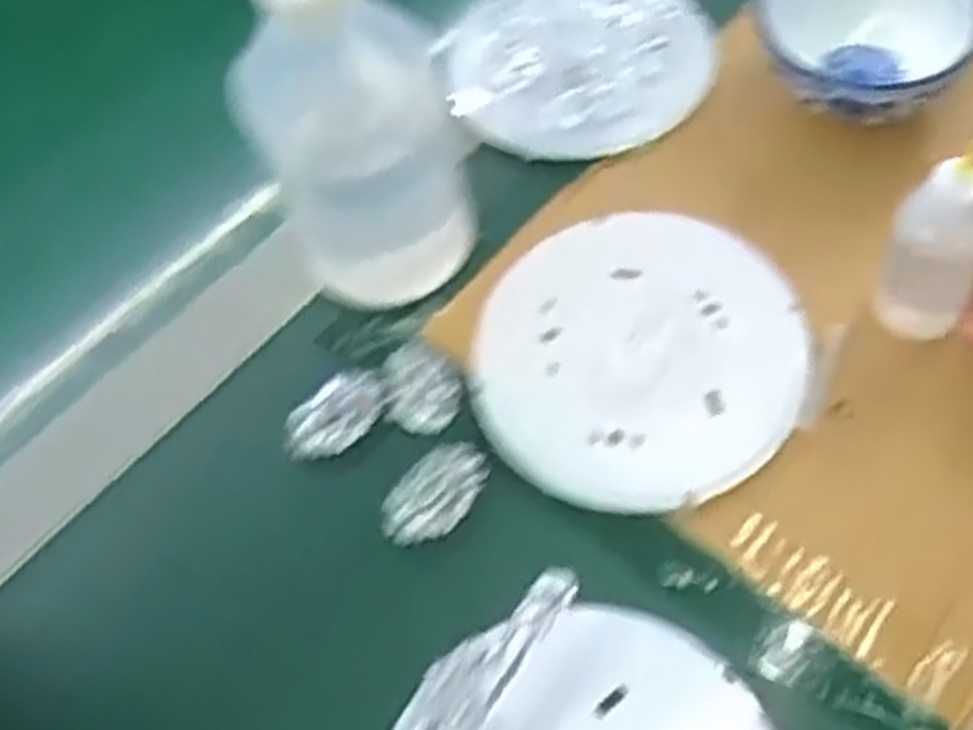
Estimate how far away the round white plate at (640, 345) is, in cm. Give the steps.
Edges: (468, 362), (814, 362)
Physical span ≈ 13.7 cm
Span in pixels = 814 - 468 = 346 px
Focal length ≈ 1080 px
Distance = focal length × physical span / span in pixels = 1080 × 13.7 / 346 = 42.8 cm
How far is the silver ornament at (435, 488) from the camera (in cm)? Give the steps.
Edges: (478, 449), (391, 542)
Physical span ≈ 4.7 cm
Span in pixels = √((478 - 391)² + (542 - 449)²) = 127 px
Distance = focal length × physical span / span in pixels = 1080 × 4.7 / 127 = 40.0 cm
